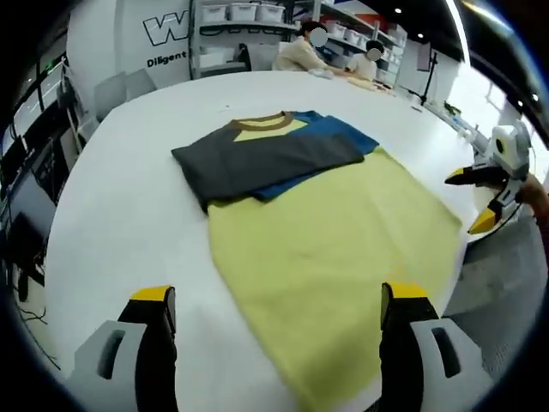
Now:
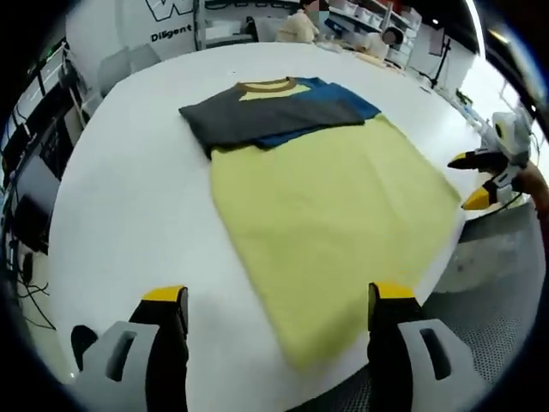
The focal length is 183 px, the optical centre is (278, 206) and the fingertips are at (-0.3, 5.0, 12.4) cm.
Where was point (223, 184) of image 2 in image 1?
[222, 244]
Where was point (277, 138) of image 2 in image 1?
[276, 188]
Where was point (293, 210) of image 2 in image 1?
[297, 269]
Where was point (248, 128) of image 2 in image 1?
[245, 177]
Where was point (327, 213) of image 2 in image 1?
[331, 267]
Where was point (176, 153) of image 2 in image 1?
[169, 202]
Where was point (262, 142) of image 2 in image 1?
[260, 193]
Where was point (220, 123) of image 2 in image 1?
[215, 171]
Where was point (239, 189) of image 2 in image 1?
[240, 249]
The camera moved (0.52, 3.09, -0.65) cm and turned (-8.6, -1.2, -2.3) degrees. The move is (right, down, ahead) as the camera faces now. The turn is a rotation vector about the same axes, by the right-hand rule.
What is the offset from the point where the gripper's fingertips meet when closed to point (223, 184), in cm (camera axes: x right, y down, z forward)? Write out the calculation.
Match in image 1: (222, 244)
Lens distortion: small
With the camera's turn undone = (222, 244) rotated by (8.6, 1.2, 2.3) degrees = (226, 214)
Parallax in y = 214 - 184 = 30 px
Pixels from centre = 214 - 206 = 8 px
Depth = (focal length * move down - pixels from centre * move ahead) / parallax = (183 * 3.09 - 8 * (-0.65)) / 30 = (565.47 - (-5.2)) / 30 = 570.67 / 30 = 19.0 cm
Right of the camera ≈ -6.0 cm
Down from the camera ≈ -2.3 cm
Offset = (right, down, depth) - fingertips = (-6.0, -2.3, 19.0) - (-0.3, 5.0, 12.4) = (-5.7, -7.3, 6.6) cm
Between the fingers? no
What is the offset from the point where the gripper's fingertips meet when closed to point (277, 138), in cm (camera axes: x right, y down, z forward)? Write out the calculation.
Match in image 1: (276, 188)
Lens distortion: too large to triangulate
Estimated depth ≈ 22.1 cm
Right of the camera ≈ -0.2 cm
Down from the camera ≈ -8.6 cm
Offset = (right, down, depth) - fingertips = (-0.2, -8.6, 22.1) - (-0.3, 5.0, 12.4) = (0.1, -13.6, 9.7) cm
Between the fingers? no
